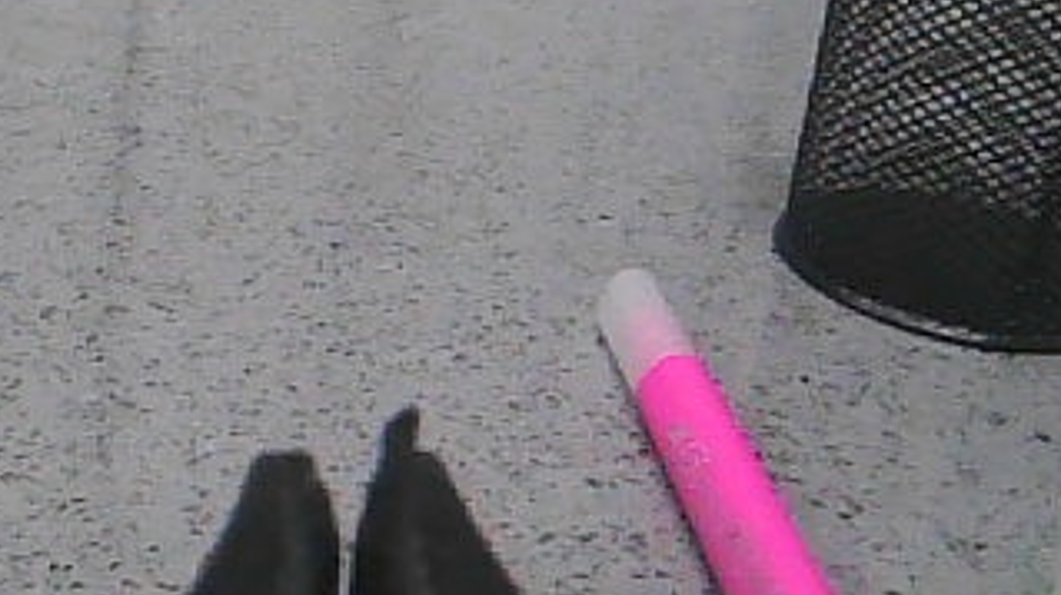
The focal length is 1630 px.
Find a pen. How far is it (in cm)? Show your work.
Location: (746, 523)
Edge pixels: (698, 551), (789, 509)
Apparent span = sqrt((789 - 698)^2 + (551 - 509)^2) = 100 px
Physical span: about 1.6 cm
Depth = focal length * physical span / apparent span = 1630 * 1.6 / 100 = 26.1 cm
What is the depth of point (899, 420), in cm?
32.7
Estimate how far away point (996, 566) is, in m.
0.285
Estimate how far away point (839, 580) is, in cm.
27.7
